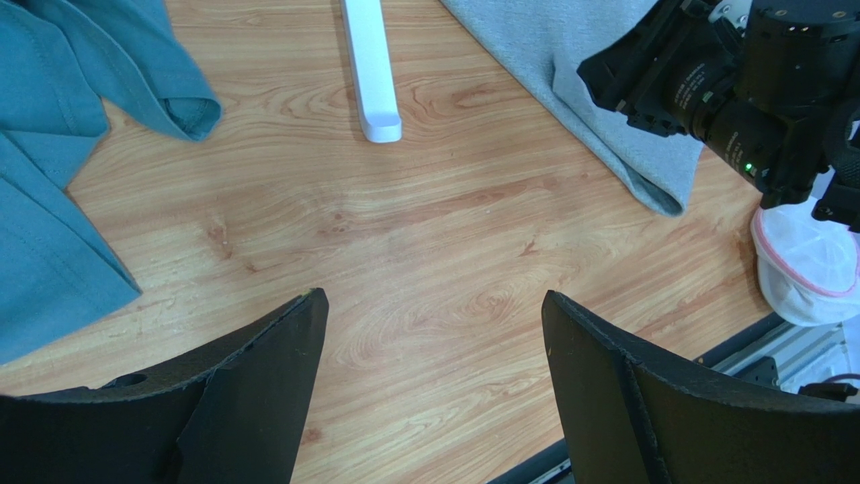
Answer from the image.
> The cloth located at (91, 49) on the left side of the tool? Write 1 for yes and 0 for no.
1
> Still short of the cloth located at (91, 49) after the jaws advance 14 in straight ahead? Write 1 for yes and 0 for no.
0
